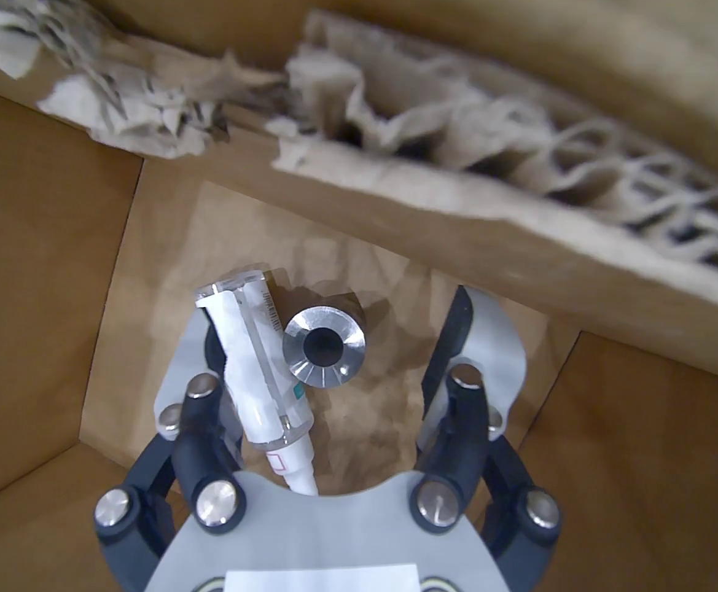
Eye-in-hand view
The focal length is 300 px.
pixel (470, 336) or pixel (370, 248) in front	pixel (470, 336)
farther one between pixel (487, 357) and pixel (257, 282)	pixel (257, 282)
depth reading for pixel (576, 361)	17.0 cm
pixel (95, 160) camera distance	14.7 cm
